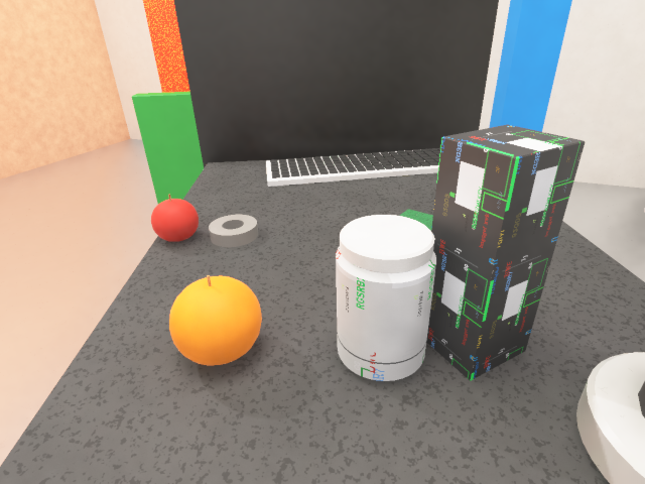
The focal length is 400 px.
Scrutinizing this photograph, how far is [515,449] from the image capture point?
0.288 metres

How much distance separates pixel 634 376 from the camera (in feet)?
0.979

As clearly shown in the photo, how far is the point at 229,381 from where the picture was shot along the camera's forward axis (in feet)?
1.151

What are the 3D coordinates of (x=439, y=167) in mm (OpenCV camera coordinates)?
(91, -58, 310)

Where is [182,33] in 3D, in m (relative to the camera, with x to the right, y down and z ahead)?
(-0.279, -0.416, 0.797)

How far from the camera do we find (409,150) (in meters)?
0.900

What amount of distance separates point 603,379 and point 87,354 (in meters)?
0.446

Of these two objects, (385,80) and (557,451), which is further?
(385,80)

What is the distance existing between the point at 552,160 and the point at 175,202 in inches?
18.39

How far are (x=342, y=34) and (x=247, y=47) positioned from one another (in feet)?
0.640

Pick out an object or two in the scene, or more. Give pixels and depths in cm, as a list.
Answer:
- box (495, 239): 27.9 cm
- jar (384, 295): 29.6 cm
- keyboard (352, 166): 81.2 cm

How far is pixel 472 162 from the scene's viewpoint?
11.03 inches

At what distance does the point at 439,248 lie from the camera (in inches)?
13.13

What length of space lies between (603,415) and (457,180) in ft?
0.617

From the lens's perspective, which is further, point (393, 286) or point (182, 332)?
point (182, 332)

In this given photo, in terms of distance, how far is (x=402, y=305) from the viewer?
30.1 centimetres

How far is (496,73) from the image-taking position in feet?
8.320

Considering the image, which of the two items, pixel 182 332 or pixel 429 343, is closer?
pixel 182 332
